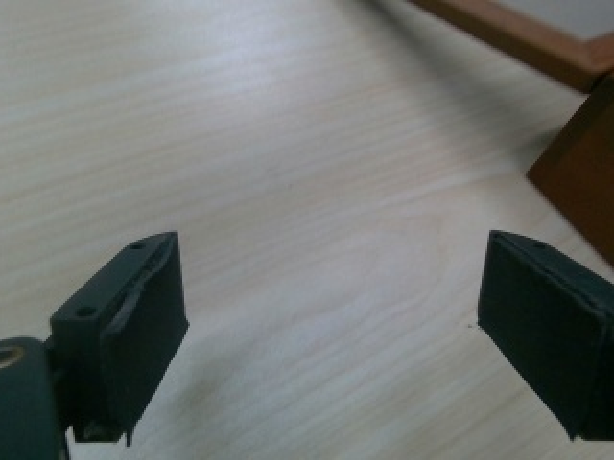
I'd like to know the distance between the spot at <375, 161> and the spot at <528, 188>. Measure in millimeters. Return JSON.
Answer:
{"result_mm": 64}
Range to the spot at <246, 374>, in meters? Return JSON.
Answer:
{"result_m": 0.126}
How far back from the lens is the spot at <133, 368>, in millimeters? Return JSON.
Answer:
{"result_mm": 68}
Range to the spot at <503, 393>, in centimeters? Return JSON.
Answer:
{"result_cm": 13.0}
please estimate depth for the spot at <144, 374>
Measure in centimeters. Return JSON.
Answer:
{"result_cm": 7.2}
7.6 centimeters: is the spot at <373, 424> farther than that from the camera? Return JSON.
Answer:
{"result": true}
